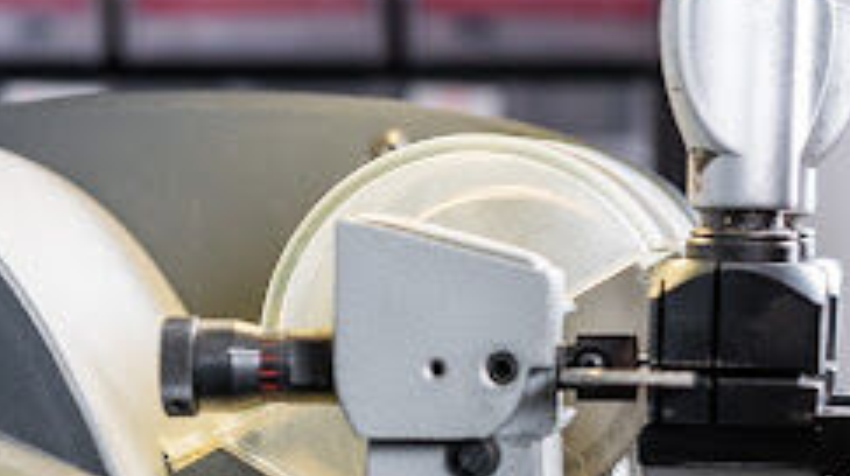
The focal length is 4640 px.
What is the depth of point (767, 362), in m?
1.088
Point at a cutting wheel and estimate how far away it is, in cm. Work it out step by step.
Position in the image: (508, 211)
Edge pixels: (281, 257), (683, 243)
Span in the image = √((683 - 281)² + (257 - 243)²) = 402 px
True span ≈ 10.6 cm
Distance = focal length · true span / span in the image = 4640 · 10.6 / 402 = 122.3 cm
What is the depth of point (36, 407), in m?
1.112
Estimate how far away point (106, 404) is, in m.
1.123
